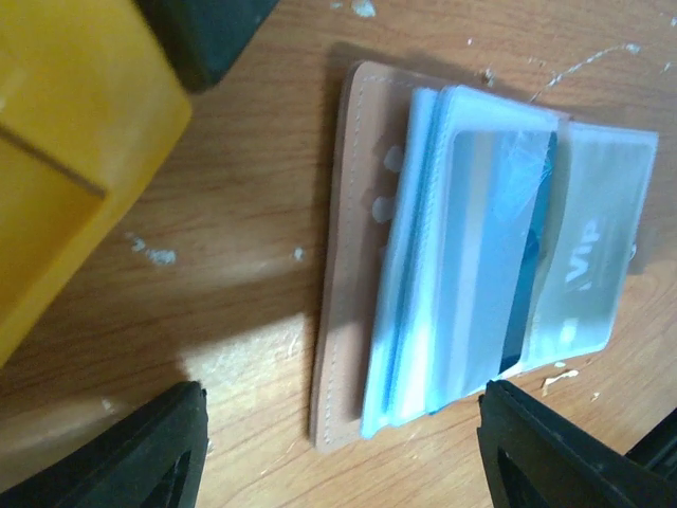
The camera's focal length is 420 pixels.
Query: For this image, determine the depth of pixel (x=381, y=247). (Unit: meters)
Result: That's 0.111 meters.
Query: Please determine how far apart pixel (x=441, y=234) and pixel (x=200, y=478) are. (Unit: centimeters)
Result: ~8.5 centimeters
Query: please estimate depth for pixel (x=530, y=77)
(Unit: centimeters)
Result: That's 13.6 centimeters.
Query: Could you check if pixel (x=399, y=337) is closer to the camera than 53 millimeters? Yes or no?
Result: no
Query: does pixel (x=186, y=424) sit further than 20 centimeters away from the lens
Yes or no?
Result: no
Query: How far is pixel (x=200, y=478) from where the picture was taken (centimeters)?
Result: I'd say 9.7 centimeters.
